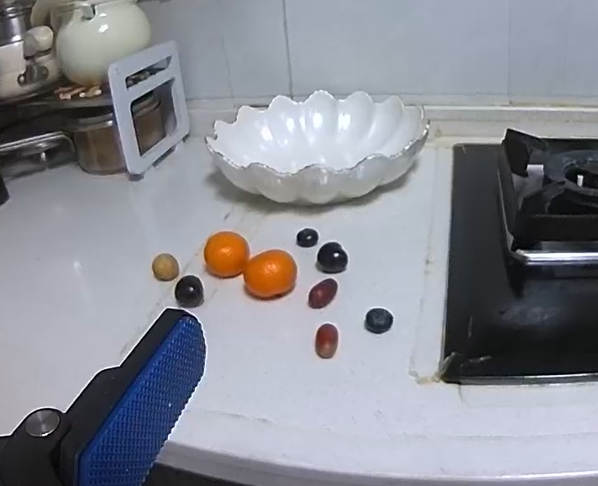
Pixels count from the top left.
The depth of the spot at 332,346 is 39 centimeters.
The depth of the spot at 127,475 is 9 centimeters.
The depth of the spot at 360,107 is 74 centimeters.
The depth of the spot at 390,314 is 41 centimeters.
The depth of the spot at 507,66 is 68 centimeters.
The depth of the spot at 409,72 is 73 centimeters.
